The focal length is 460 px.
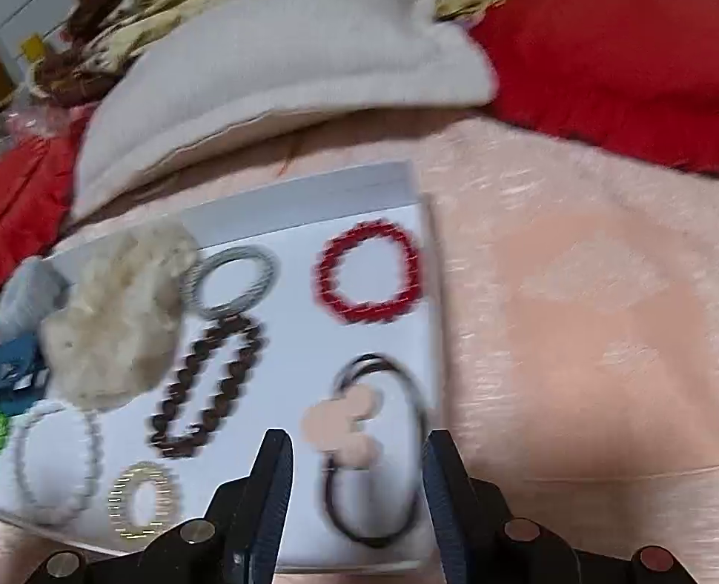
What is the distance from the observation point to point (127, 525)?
178 millimetres

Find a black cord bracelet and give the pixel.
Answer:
[383,455]

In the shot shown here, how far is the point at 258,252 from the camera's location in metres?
0.275

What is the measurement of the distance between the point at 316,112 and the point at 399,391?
0.688ft

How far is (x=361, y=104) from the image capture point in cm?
29.3

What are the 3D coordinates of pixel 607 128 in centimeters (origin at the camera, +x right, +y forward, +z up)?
(16.3, 25.7, 11.1)

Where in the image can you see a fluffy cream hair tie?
(120, 322)

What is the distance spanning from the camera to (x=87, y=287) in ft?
0.838

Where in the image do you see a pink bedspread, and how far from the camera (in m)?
(680, 366), 0.156 m

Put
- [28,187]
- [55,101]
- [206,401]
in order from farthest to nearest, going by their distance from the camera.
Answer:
[55,101] → [28,187] → [206,401]

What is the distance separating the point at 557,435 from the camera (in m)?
0.159

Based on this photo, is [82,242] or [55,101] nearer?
[82,242]

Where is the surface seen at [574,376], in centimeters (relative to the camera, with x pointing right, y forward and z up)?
(8.8, 17.1, -3.3)

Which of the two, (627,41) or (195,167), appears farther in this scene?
(195,167)

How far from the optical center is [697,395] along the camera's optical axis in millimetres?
147

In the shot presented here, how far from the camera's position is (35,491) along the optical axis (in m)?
0.206

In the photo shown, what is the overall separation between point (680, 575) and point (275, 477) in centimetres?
8.8

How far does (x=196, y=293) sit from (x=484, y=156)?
0.198 m

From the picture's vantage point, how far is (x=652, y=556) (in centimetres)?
6.2

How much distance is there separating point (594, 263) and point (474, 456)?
110mm

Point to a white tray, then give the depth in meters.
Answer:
(424, 551), 0.145 meters
